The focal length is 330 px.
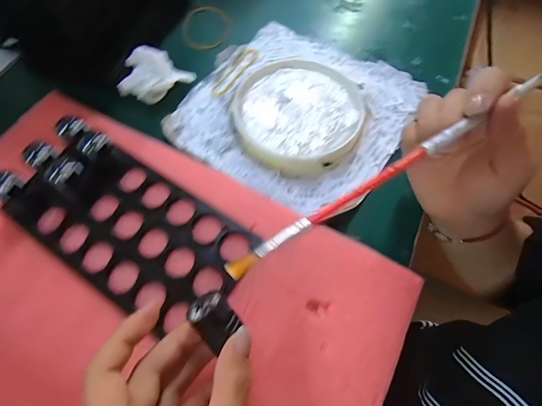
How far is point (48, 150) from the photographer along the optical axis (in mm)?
254

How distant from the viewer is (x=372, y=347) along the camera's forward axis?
22.4cm

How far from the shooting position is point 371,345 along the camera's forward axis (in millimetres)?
224

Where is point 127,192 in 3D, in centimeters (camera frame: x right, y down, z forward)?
(-11.9, -0.9, 27.4)

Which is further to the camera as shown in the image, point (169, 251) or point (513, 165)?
point (169, 251)

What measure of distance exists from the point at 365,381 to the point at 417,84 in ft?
0.909

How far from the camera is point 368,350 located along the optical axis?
0.730 feet

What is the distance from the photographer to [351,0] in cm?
41.0

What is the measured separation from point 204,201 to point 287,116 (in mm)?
113

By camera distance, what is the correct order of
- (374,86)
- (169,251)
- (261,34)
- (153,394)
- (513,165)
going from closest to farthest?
(153,394)
(513,165)
(169,251)
(374,86)
(261,34)

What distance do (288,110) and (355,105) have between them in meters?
0.063

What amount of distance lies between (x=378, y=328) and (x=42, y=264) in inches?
9.71

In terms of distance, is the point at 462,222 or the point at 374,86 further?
the point at 374,86

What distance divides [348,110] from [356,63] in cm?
8.0

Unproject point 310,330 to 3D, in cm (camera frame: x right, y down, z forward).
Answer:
(2.7, 8.7, 22.7)

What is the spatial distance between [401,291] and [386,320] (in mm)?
25

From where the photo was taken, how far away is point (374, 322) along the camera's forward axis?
232 millimetres

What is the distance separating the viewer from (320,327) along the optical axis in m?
0.228

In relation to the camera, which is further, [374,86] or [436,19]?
[436,19]

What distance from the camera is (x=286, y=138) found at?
29.9cm

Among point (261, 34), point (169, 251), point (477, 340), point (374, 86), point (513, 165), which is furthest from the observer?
point (477, 340)

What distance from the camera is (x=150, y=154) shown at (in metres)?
0.291

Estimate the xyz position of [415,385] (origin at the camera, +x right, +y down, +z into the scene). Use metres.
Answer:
(0.176, 0.221, 0.405)
